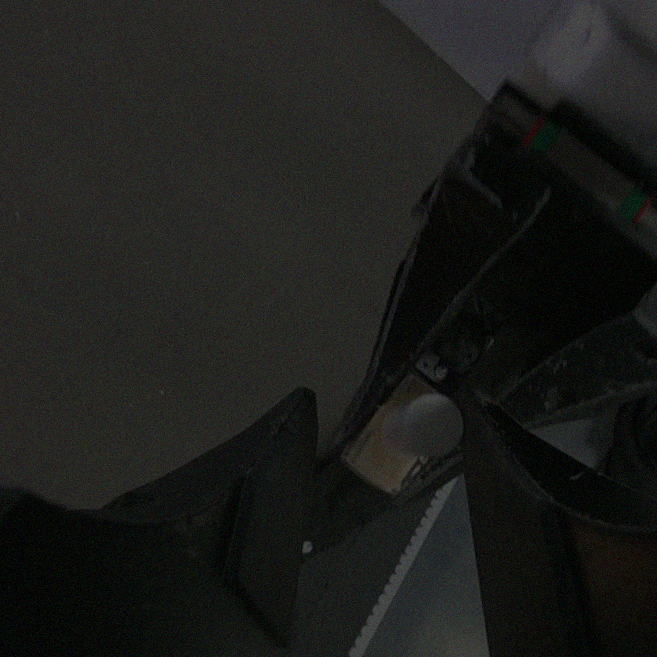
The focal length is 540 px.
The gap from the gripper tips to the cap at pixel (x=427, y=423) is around 0.7 inches.
